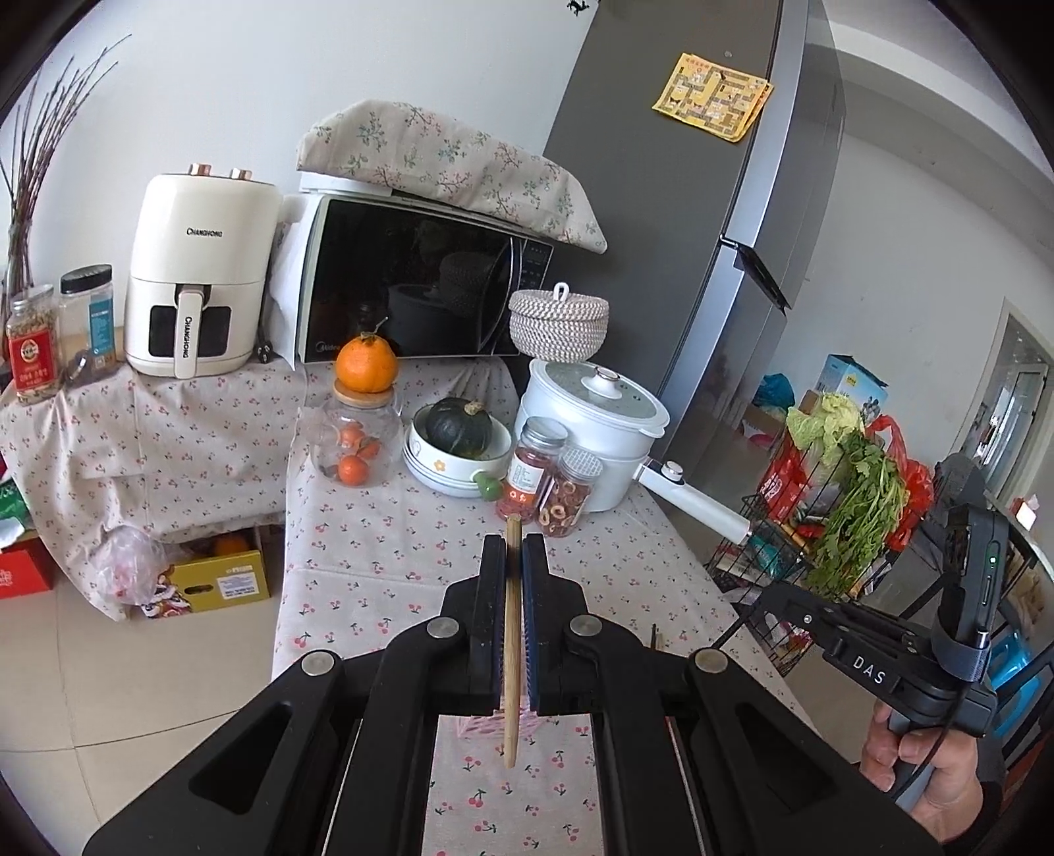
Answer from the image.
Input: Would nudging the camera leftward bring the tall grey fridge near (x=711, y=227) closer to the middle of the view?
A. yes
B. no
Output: B
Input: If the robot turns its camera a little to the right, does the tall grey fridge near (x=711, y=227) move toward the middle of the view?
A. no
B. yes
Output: B
